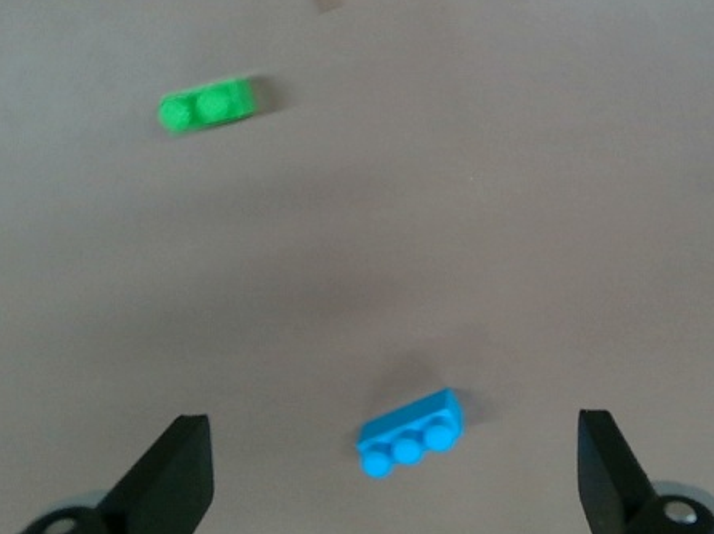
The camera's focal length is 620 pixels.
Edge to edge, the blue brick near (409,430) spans 5 cm.
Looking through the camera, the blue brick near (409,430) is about 57 cm away.
